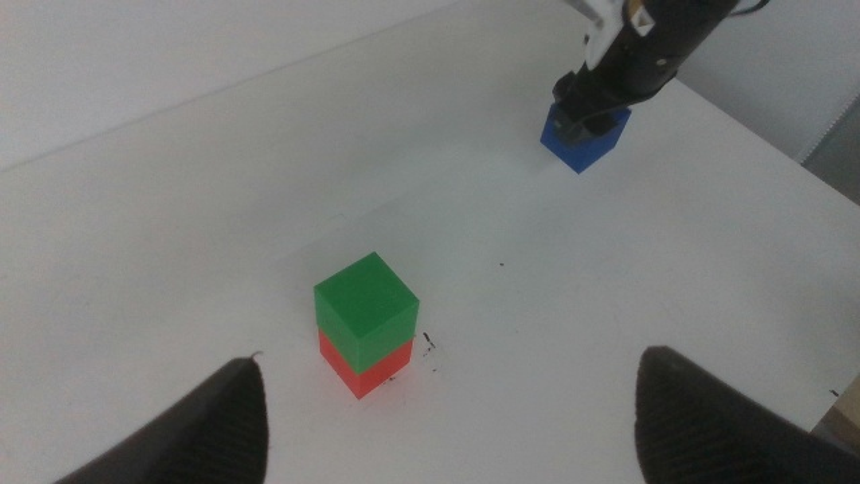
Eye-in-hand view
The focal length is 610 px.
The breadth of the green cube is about 6.6 cm.
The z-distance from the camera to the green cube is 40.5 cm.
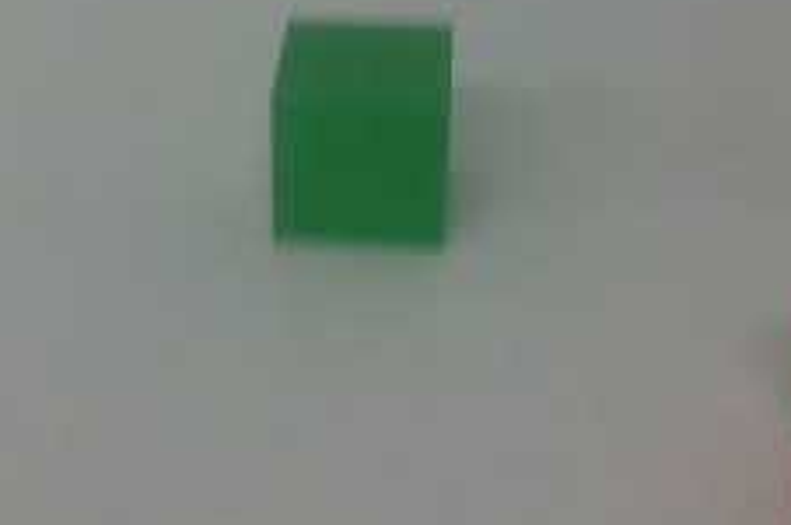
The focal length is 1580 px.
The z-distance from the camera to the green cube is 45.5 cm.
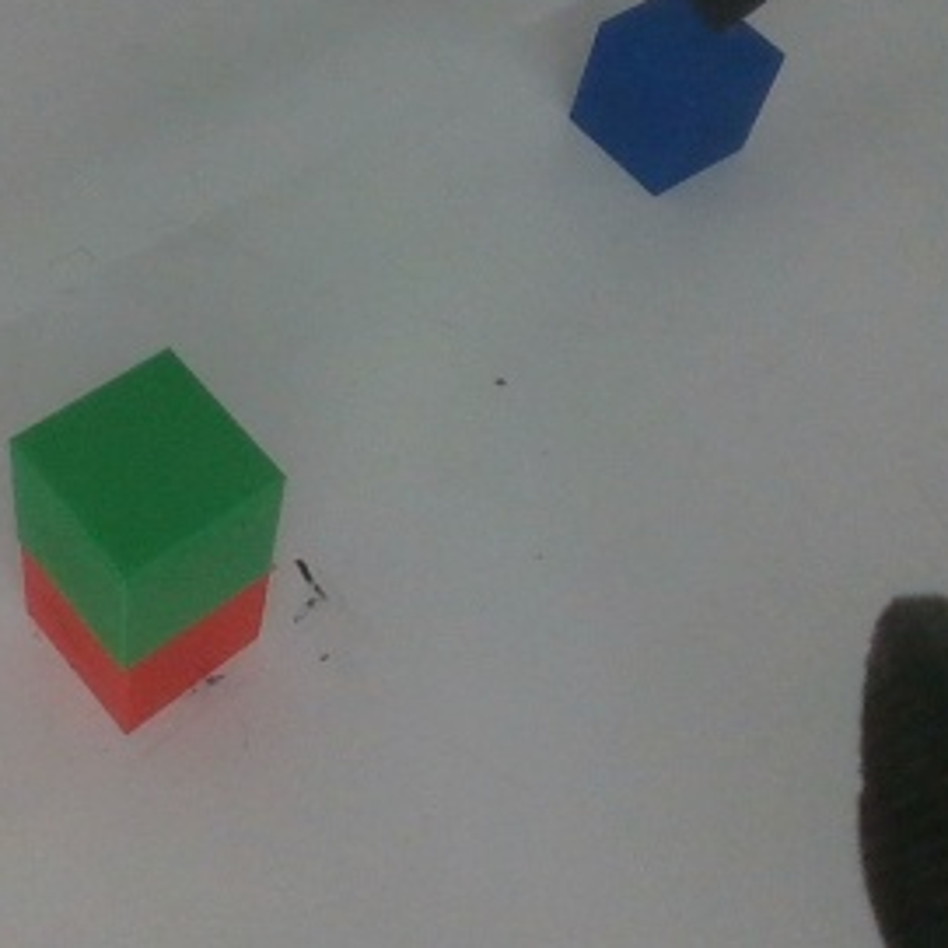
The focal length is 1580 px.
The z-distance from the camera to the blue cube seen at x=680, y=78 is 57.9 cm.
